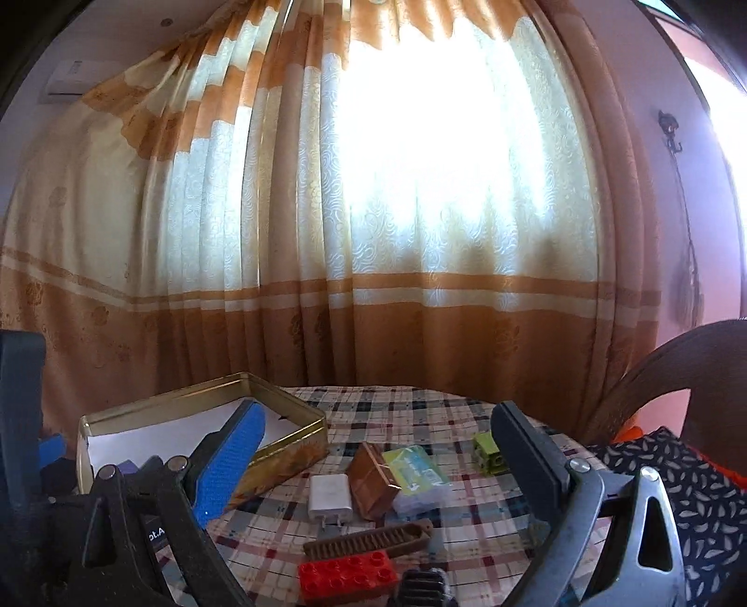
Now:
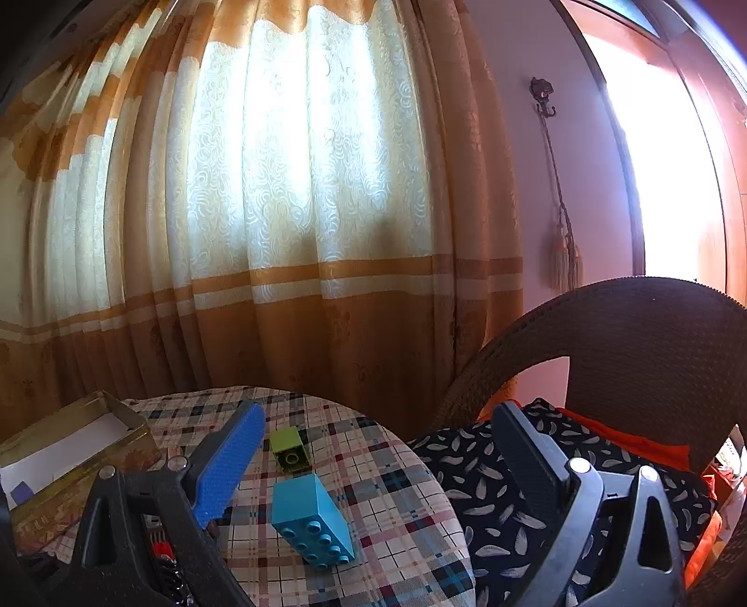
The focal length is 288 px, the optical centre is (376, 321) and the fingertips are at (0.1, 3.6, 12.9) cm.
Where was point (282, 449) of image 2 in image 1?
[492, 452]
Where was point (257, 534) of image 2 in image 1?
[475, 535]
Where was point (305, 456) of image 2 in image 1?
[504, 459]
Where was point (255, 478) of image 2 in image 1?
[456, 479]
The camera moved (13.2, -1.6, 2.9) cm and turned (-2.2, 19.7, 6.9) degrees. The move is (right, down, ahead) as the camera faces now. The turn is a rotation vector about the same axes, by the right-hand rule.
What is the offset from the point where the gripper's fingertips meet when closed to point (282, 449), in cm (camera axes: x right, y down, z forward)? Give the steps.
Match in image 1: (492, 452)
Lens distortion: too large to triangulate
Depth ≈ 24.8 cm
Right of the camera ≈ -9.1 cm
Down from the camera ≈ 12.4 cm
Offset = (right, down, depth) − fingertips = (-9.1, 12.4, 24.8) − (0.1, 3.6, 12.9) = (-9.2, 8.8, 11.9) cm
Is that point where the fingertips would close? no
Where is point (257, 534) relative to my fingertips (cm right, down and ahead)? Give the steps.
Match in image 1: (475, 535)
Lens distortion: too large to triangulate
Depth ≈ 17.1 cm
Right of the camera ≈ -9.7 cm
Down from the camera ≈ 17.3 cm
Offset = (right, down, depth) − fingertips = (-9.7, 17.3, 17.1) − (0.1, 3.6, 12.9) = (-9.8, 13.7, 4.2) cm
Is that point where the fingertips would close? no
